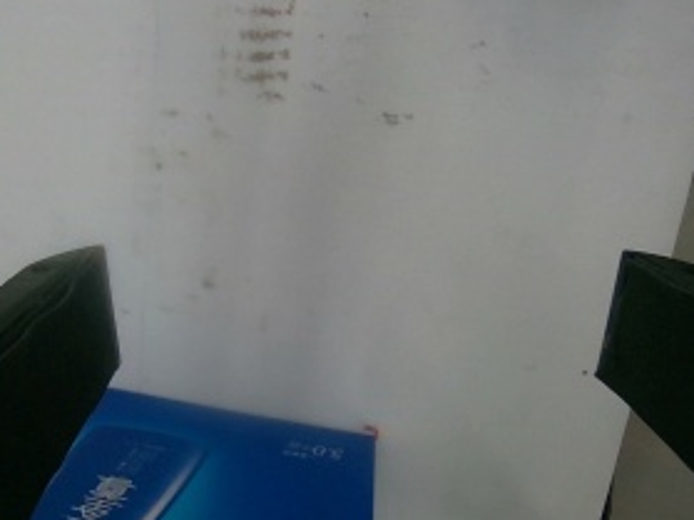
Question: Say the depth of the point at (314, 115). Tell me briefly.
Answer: Its depth is about 30 cm.

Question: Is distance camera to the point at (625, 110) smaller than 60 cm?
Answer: yes

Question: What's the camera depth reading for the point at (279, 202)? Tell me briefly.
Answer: Roughly 31 cm.

